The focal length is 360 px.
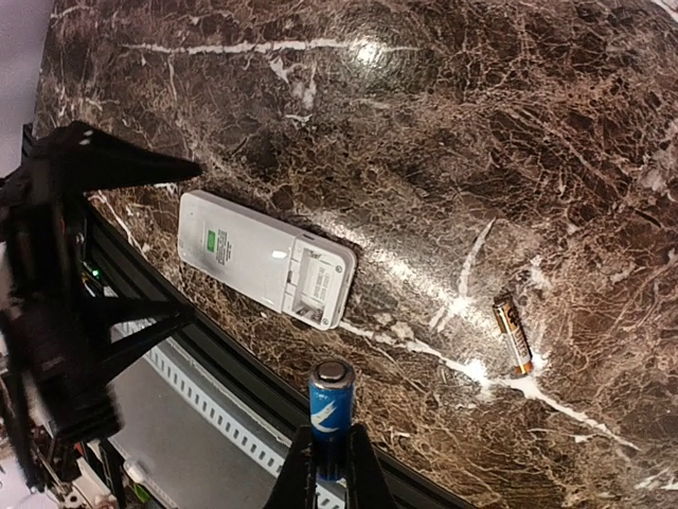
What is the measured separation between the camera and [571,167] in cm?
14.5

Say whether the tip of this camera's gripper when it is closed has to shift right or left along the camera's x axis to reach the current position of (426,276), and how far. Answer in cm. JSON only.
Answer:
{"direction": "right", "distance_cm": 5.3}

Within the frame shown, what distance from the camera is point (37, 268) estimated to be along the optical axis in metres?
0.129

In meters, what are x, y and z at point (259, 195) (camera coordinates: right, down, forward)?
(-0.046, -0.039, 0.235)

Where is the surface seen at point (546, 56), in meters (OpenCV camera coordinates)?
(0.105, -0.096, 0.136)

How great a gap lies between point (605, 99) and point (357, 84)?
0.430 ft

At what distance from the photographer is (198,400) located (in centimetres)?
33.3

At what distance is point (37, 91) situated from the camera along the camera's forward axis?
1.269 ft

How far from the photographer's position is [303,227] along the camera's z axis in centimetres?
22.5

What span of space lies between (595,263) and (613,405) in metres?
0.092

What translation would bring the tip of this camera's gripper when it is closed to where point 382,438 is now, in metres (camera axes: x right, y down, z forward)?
(0.039, 0.081, 0.146)

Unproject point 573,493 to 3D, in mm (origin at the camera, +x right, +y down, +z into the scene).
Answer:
(173, 168, 178)

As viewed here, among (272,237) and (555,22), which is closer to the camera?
(555,22)

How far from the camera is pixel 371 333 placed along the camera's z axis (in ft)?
0.728

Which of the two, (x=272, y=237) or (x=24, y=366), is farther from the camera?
(x=272, y=237)

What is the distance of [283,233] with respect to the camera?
0.700 ft

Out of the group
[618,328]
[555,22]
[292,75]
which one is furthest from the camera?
[292,75]

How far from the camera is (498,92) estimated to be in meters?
0.152

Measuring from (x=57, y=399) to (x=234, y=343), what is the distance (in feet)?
0.673

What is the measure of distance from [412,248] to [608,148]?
0.118 meters

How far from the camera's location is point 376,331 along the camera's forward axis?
219mm

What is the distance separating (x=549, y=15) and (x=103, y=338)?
30.0cm

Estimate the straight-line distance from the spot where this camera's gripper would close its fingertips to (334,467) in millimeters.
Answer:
9

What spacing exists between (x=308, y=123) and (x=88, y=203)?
12.06 inches

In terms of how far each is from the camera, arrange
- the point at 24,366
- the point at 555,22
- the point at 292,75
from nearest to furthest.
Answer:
the point at 24,366 → the point at 555,22 → the point at 292,75

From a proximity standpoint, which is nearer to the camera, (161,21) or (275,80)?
(275,80)

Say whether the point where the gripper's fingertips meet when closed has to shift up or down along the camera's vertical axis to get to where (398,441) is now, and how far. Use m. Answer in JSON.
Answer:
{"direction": "down", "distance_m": 0.081}
